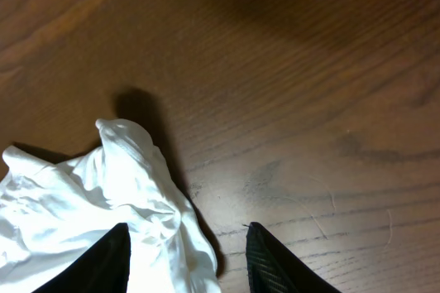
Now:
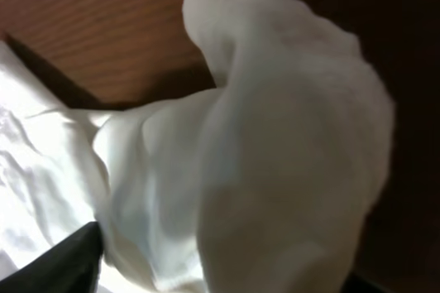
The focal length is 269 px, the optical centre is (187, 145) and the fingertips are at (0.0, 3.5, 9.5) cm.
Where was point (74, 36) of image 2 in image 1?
[50, 134]
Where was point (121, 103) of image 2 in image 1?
[78, 153]
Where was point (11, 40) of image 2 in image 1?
[17, 143]
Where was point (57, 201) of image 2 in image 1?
[59, 202]
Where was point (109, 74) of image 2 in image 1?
[70, 143]
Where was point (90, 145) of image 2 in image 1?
[70, 173]
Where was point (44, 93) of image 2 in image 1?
[41, 160]
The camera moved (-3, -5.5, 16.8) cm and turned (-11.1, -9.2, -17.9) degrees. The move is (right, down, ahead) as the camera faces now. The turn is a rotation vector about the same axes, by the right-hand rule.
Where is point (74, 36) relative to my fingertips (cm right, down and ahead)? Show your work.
Same point in image 1: (50, 134)
Lens distortion: small
Without the rotation = (50, 134) rotated by (11.1, 9.2, 17.9) degrees = (113, 49)
Parallax in x = 113 - 74 = 39 px
Pixels from centre = 113 - 187 = -74 px
Depth = (focal length * move right - pixels from centre * move ahead) / parallax = (269 * (-3) - (-74) * 16.8) / 39 = (-807 - (-1243.2)) / 39 = 436.2 / 39 = 11.2 cm
Right of the camera = (x - centre x) * depth / focal length = (74 - 187) * 11.2 / 269 = -4.7 cm
Down from the camera = (y - centre y) * depth / focal length = (36 - 145) * 11.2 / 269 = -4.5 cm
Offset = (right, down, depth) - fingertips = (-4.7, -4.5, 11.2) - (0.0, 3.5, 9.5) = (-4.7, -8.0, 1.7) cm
If I closed now, would that point be between the fingertips? no
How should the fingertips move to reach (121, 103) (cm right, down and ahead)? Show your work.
Same point in image 1: (78, 153)
Lens distortion: small
Without the rotation = (78, 153) rotated by (11.1, 9.2, 17.9) degrees = (134, 75)
Parallax in y = 75 - 103 = -28 px
Pixels from centre = 75 - 145 = -70 px
Depth = (focal length * move down - pixels from centre * move ahead) / parallax = (269 * (-5.5) - (-70) * 16.8) / (-28) = (-1479.5 - (-1176)) / (-28) = -303.5 / (-28) = 10.8 cm
Right of the camera = (x - centre x) * depth / focal length = (121 - 187) * 10.8 / 269 = -2.6 cm
Down from the camera = (y - centre y) * depth / focal length = (103 - 145) * 10.8 / 269 = -1.7 cm
Offset = (right, down, depth) - fingertips = (-2.6, -1.7, 10.8) - (0.0, 3.5, 9.5) = (-2.6, -5.2, 1.3) cm
If I closed now, would that point be between the fingertips? no
